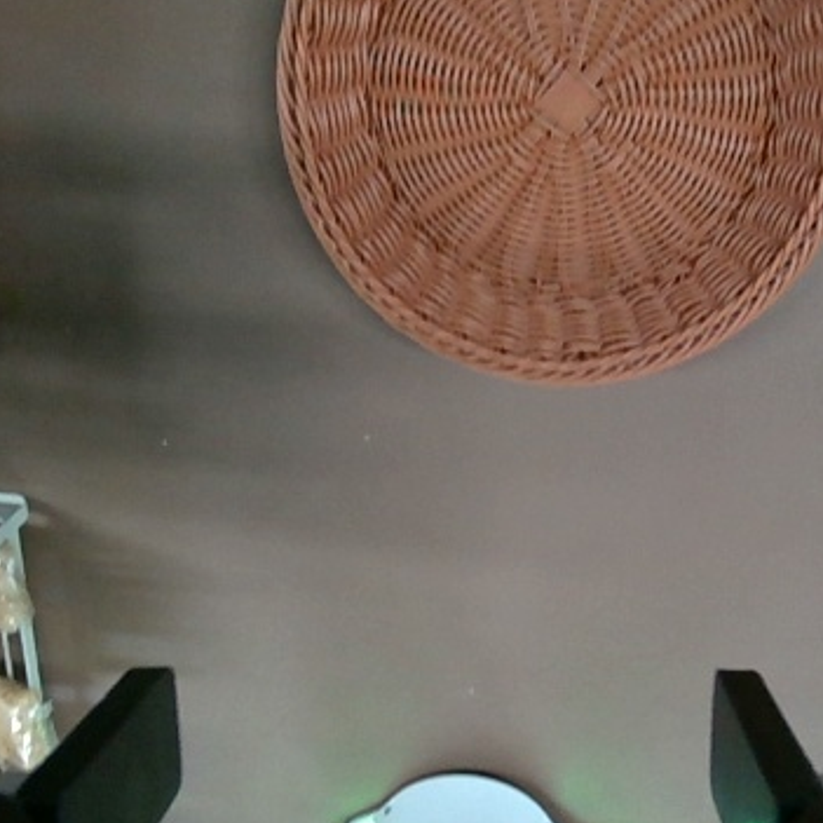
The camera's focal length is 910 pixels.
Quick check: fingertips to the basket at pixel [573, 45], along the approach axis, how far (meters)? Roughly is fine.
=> 0.35 m.
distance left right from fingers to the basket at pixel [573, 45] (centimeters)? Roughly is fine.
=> 4 cm to the right.
